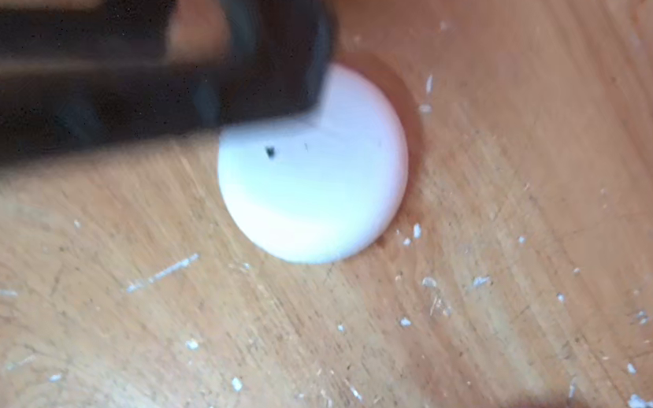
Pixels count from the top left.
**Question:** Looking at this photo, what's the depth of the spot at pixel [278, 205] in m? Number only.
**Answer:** 0.135

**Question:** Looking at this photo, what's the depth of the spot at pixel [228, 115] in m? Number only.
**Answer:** 0.072

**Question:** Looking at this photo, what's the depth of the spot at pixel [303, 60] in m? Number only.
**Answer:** 0.077

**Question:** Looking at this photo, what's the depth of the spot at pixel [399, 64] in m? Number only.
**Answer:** 0.164

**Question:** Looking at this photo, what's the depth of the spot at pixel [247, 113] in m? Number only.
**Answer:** 0.074

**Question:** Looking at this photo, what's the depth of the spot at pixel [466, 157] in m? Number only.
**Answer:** 0.151

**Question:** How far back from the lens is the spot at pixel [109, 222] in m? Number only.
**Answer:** 0.166

